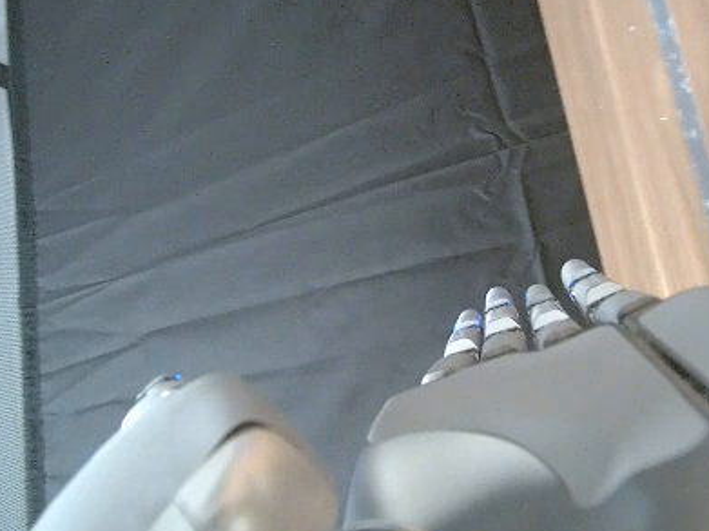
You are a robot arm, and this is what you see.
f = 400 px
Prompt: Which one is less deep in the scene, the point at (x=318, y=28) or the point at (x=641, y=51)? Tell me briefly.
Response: The point at (x=641, y=51) is nearer.

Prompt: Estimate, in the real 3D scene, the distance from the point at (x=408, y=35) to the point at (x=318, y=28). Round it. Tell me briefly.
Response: roughly 0.14 metres

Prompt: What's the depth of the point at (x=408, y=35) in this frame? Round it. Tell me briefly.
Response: The point at (x=408, y=35) sits about 0.54 metres away.

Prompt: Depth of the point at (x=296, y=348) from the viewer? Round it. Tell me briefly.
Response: It's about 0.56 metres away.

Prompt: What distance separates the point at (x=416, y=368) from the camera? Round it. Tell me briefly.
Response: I'd say 0.49 metres.

